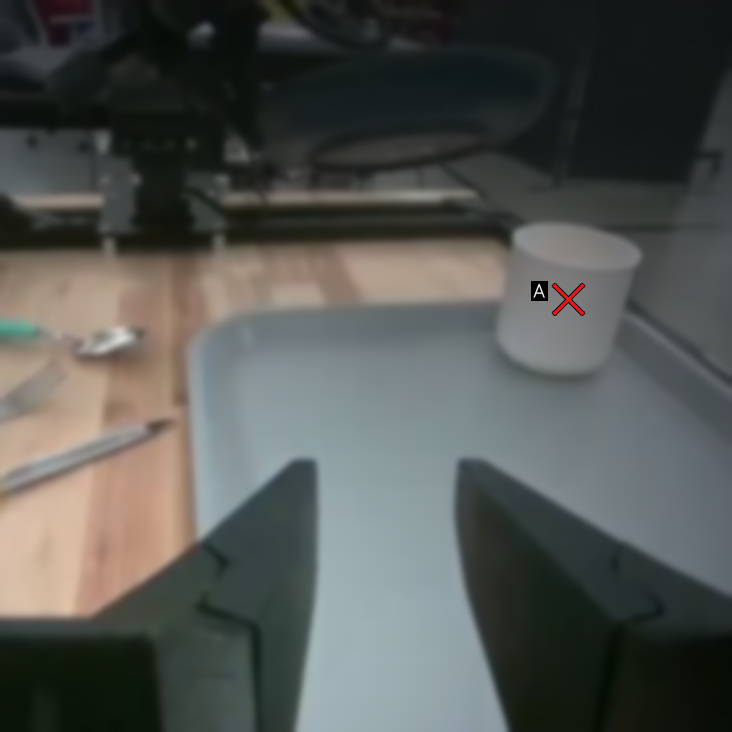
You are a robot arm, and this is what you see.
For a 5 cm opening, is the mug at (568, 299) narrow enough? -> No.
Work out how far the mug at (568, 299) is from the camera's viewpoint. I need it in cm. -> ~44.3 cm.
